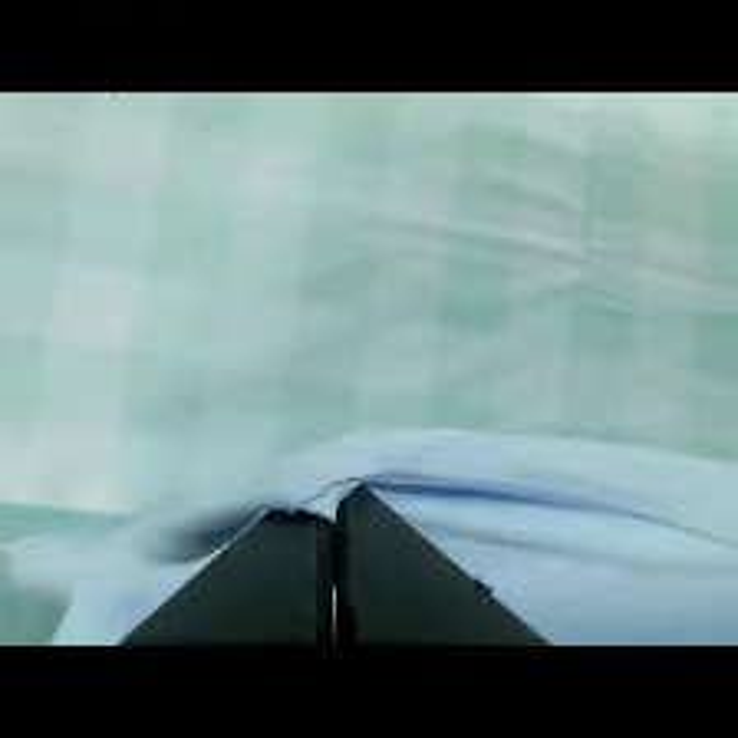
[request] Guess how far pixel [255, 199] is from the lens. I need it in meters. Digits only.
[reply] 0.415
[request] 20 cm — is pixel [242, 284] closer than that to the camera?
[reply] no
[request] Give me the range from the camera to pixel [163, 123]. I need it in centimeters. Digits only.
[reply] 40.6
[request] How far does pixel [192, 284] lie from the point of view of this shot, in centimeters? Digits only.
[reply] 40.6
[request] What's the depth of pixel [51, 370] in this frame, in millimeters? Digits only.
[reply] 386
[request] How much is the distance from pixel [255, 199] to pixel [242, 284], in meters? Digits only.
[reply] 0.046
